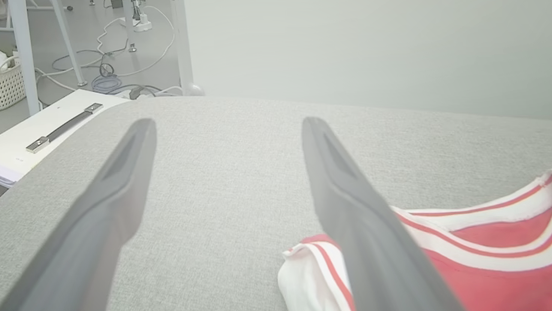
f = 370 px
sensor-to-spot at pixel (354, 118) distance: 42.4 cm
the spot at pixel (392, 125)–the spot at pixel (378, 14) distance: 26.8 cm
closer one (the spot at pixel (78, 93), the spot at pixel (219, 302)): the spot at pixel (219, 302)
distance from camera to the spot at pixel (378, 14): 59.1 cm
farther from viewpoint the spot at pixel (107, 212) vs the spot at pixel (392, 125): the spot at pixel (392, 125)
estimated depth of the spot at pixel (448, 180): 33.3 cm
